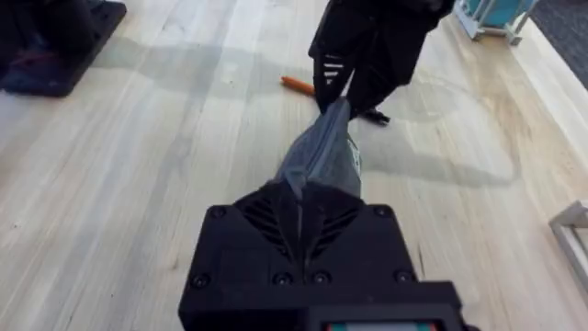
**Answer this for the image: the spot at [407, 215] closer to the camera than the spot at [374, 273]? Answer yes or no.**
no

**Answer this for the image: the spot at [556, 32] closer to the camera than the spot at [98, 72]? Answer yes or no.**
no

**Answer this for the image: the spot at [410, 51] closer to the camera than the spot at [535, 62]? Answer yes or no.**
yes

